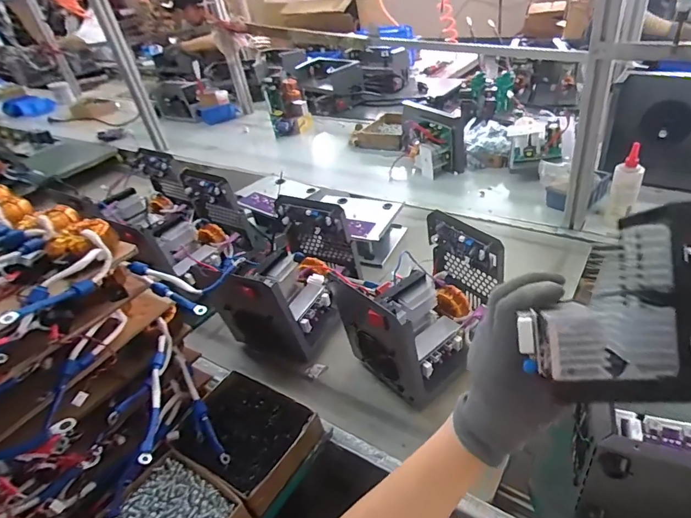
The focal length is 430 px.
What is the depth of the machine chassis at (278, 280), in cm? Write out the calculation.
Edge pixels: (335, 205), (251, 348)
Actual span ~ 28.9 cm
Span in pixels = sqrt((335 - 251)**2 + (348 - 205)**2) = 166 px
Depth = focal length * actual span / span in pixels = 430 * 28.9 / 166 = 74.9 cm
